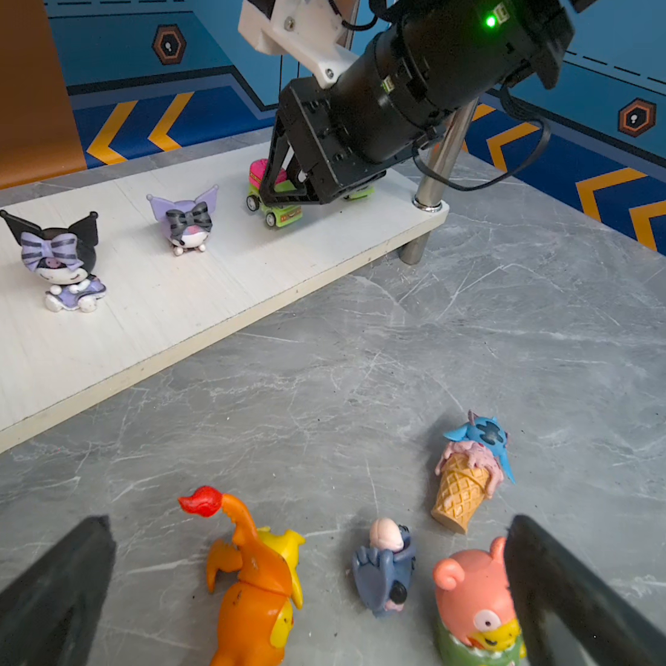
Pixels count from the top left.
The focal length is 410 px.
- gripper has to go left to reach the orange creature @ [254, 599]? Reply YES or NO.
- YES.
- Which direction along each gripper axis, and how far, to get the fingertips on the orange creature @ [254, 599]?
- 1.0in to the left, 4.7in down, 2.2in forward.
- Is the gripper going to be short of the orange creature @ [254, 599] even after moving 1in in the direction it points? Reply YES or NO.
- YES.
